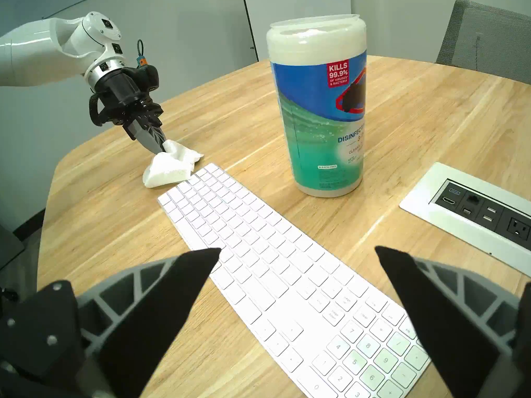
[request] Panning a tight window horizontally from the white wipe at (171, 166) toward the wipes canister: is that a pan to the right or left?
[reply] right
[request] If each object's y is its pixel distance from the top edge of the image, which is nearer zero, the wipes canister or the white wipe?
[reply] the wipes canister
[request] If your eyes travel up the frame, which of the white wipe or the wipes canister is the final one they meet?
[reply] the wipes canister
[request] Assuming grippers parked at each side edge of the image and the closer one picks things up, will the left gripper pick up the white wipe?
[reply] yes
